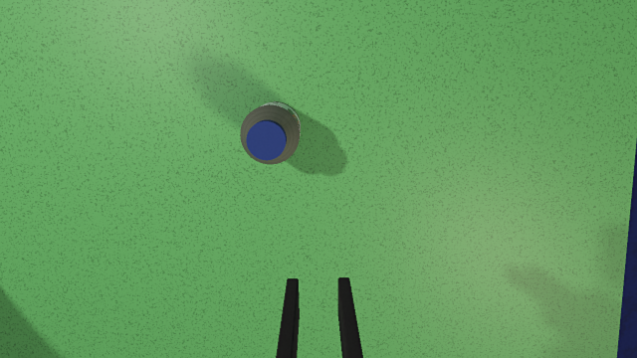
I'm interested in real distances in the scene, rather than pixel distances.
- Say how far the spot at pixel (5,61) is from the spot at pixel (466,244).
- 19.9 inches
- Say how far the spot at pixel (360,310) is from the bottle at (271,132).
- 10.2 inches
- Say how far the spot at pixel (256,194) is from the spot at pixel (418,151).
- 7.0 inches
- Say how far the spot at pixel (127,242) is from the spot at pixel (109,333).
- 4.6 inches
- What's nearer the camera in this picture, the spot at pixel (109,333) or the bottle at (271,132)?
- the bottle at (271,132)
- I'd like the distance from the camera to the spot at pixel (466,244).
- 17.0 inches
